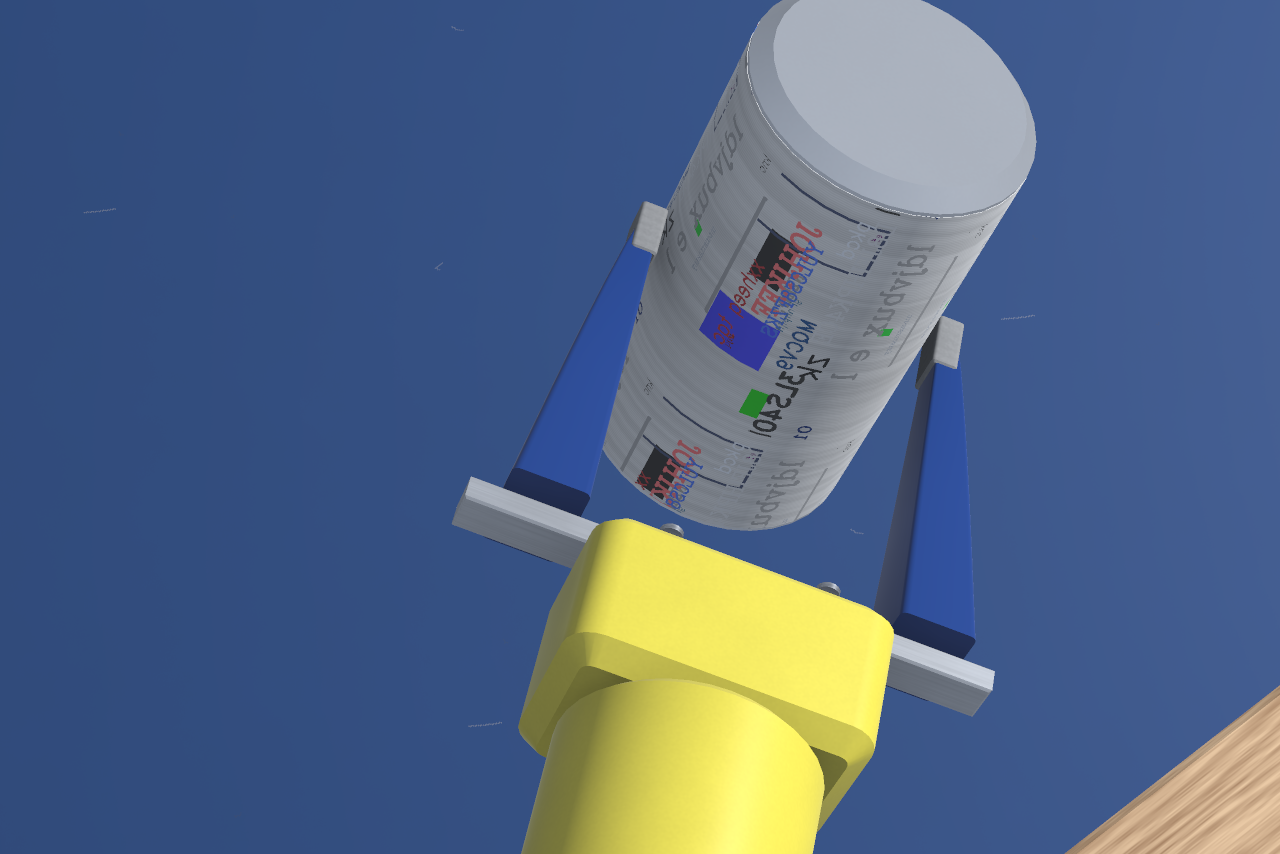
Q: Say how far the can @ (812, 253) is from the point at (229, 253). Use m. Leave out the unit.
A: 1.015
Q: distance from camera to the can @ (812, 253)? Use m. Leave out the unit.
A: 0.634
Q: Report the depth value at the point at (789, 3). Use m. Leave out the unit.
A: 0.645
Q: At what distance from the camera does the point at (688, 10) appear? Use m. Leave out the unit.
A: 1.626
Q: i need the depth for the point at (804, 345)
Use m. Leave out the unit.
A: 0.654
Q: Please report the distance between the lens and the point at (179, 327). Use m. Leave out the unit.
A: 1.608
